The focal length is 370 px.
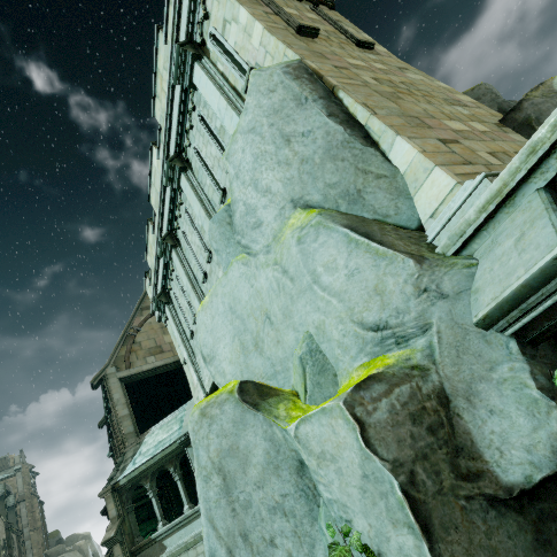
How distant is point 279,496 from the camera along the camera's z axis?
3.46 meters

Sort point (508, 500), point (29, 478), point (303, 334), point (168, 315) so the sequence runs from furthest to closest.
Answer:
point (29, 478), point (168, 315), point (303, 334), point (508, 500)

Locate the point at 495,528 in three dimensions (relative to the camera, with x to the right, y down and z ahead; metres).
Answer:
(1.53, 1.77, 2.50)

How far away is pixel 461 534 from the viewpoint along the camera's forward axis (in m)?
2.45

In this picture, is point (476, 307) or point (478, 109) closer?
point (476, 307)

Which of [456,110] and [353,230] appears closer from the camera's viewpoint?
[353,230]

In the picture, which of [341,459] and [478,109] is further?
[478,109]

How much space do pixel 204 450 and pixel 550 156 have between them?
415cm

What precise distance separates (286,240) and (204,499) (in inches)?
121

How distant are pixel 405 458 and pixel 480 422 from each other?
0.69 meters

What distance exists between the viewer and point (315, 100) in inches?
211

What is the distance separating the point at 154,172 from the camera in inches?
543

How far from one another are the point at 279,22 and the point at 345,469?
26.7 ft

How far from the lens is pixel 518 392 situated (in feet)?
9.14

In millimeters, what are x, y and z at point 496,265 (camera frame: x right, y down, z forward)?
(1781, -97, 2992)

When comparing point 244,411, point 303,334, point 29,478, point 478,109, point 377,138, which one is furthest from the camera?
point 29,478

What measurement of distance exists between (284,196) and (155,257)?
11.4 metres

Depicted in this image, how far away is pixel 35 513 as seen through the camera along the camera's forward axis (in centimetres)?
5301

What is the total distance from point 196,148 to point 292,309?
7901mm

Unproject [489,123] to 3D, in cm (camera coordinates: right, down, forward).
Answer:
(363, -265, 642)

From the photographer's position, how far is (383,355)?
11.1ft

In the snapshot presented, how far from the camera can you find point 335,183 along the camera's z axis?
488cm

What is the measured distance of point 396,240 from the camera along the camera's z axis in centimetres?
391
